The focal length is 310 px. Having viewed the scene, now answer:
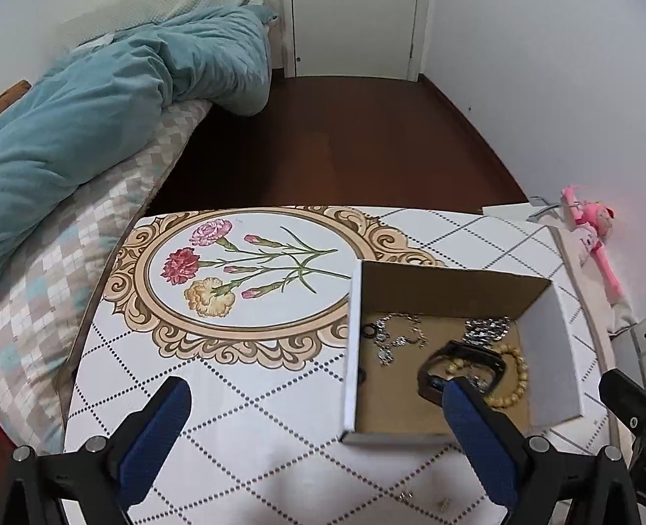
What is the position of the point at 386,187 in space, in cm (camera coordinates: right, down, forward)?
(22.9, -27.3, 108.4)

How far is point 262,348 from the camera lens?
0.248m

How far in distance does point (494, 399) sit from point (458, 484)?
7.7 centimetres

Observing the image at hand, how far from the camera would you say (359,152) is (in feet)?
4.027

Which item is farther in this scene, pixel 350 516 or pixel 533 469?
pixel 350 516

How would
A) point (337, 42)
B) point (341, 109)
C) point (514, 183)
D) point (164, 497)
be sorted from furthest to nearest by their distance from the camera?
point (337, 42) > point (341, 109) > point (514, 183) > point (164, 497)

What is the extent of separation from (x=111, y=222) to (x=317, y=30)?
1.910 metres

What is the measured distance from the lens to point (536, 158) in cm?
86.7

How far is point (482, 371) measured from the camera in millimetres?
229

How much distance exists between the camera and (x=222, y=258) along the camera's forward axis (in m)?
0.306

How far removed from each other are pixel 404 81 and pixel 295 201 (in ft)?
5.014

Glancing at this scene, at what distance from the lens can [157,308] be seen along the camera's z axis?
0.269m

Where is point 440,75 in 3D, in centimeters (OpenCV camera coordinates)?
(72.0, -116.0, 154.0)

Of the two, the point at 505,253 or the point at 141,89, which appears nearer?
the point at 505,253

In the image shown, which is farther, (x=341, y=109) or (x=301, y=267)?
(x=341, y=109)

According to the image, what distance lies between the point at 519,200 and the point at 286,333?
1.136 metres

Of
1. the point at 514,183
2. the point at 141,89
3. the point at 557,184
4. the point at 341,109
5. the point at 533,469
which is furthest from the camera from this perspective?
the point at 341,109

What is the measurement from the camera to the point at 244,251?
0.312 meters

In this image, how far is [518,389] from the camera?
0.215 metres

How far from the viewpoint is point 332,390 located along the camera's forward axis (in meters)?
0.227

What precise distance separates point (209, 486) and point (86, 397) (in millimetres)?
147

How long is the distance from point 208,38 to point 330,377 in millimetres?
1076

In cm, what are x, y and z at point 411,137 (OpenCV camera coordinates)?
(41.7, -59.6, 132.9)
